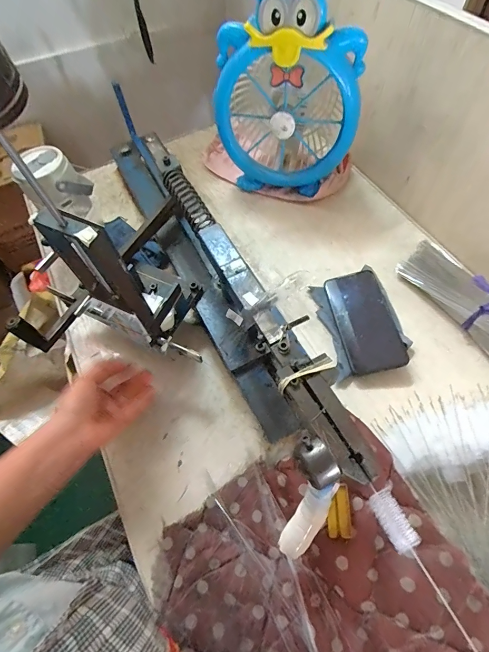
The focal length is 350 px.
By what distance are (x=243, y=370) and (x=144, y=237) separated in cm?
26.5

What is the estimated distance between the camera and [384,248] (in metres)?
0.60

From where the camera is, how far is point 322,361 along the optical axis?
1.078 feet

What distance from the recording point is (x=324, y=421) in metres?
0.30

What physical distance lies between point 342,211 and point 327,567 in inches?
21.28

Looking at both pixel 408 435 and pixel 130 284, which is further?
pixel 130 284

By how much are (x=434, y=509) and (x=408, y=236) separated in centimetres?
42.7

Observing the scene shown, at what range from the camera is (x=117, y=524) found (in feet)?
1.50

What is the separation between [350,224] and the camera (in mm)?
623

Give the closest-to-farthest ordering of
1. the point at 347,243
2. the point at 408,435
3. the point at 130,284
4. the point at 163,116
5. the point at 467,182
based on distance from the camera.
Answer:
the point at 408,435, the point at 130,284, the point at 467,182, the point at 347,243, the point at 163,116

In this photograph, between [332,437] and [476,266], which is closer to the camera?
[332,437]

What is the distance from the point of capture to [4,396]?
24.65 inches

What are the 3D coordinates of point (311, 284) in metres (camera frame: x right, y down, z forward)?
(0.106, -0.066, 0.555)

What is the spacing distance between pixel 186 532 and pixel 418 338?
400 mm

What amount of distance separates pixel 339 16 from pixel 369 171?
238 millimetres

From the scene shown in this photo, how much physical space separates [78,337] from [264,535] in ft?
1.31

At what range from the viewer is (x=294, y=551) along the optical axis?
334mm

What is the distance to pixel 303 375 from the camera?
0.32 meters

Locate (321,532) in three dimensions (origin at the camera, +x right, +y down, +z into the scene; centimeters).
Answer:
(7.9, 21.2, 35.9)

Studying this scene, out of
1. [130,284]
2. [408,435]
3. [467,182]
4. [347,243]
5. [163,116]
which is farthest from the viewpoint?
[163,116]

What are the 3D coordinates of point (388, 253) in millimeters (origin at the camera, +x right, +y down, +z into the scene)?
(243, -123, 591)

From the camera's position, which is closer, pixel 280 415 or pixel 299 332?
pixel 280 415

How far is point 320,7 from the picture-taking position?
0.43 meters
